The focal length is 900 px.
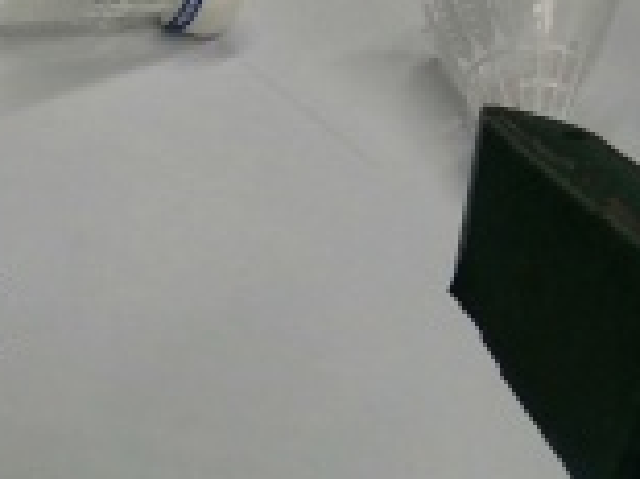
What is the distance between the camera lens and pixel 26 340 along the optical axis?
20.8 cm

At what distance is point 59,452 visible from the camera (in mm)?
194

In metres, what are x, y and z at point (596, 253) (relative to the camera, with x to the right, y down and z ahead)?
(0.026, 0.001, 0.090)

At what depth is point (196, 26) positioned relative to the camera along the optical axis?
295 millimetres

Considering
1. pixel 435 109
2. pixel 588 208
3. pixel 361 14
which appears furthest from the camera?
pixel 361 14

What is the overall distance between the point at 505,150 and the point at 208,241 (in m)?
0.154

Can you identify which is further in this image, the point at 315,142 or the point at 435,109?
the point at 435,109

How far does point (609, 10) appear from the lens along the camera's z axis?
0.304m

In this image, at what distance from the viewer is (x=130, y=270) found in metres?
0.233

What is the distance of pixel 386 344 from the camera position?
0.244 metres

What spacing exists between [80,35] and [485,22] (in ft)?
0.427

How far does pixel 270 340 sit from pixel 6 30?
137mm

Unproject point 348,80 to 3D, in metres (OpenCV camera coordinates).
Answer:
(0.009, -0.055, 0.316)

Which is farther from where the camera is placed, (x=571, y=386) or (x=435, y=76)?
(x=435, y=76)

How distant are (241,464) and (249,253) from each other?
0.064 meters

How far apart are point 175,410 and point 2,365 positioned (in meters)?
0.042

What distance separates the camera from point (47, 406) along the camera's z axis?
199 mm

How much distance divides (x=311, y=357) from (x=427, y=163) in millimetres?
93

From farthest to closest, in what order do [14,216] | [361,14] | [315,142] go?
1. [361,14]
2. [315,142]
3. [14,216]

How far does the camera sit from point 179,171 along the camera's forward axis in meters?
0.262

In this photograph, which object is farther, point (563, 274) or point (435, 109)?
point (435, 109)

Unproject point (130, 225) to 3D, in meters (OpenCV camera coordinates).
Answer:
(-0.053, -0.004, 0.243)

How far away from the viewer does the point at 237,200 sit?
10.31 inches
